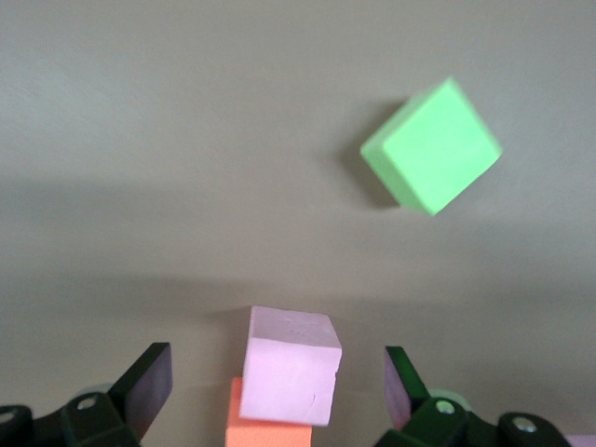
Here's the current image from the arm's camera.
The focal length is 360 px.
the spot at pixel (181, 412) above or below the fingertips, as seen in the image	below
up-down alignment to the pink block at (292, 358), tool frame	3 cm down
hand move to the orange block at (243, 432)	3 cm to the left, 8 cm down and 7 cm forward
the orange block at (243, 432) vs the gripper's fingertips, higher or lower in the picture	lower
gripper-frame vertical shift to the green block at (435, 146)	11 cm up
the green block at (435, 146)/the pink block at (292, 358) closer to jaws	the pink block
